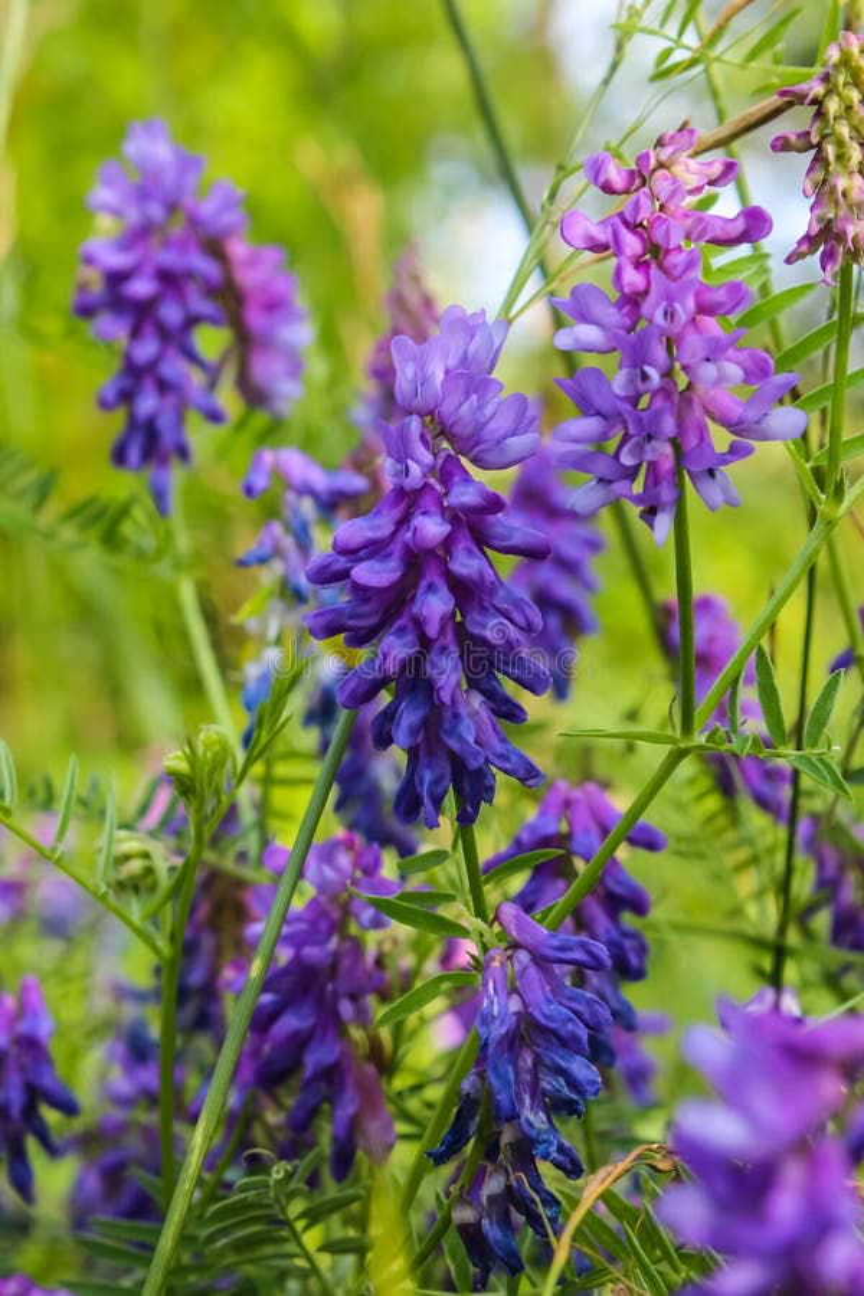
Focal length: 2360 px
how far away is the green stem at pixel <794, 801> from the green leaf at pixel <415, 916>
(Unit: centimeters) Round it. Tell me briefly.
=> They're about 6 centimeters apart.
Give me the range from the camera to the green stem at pixel <794, 801>. (Unit: centimeters) Round it. Tell me briefly.
=> The depth is 26 centimeters.
If I'm looking through this camera, how far away is the green leaf at pixel <415, 916> (centimeters)? Round it. Tell me briefly.
=> 21 centimeters.
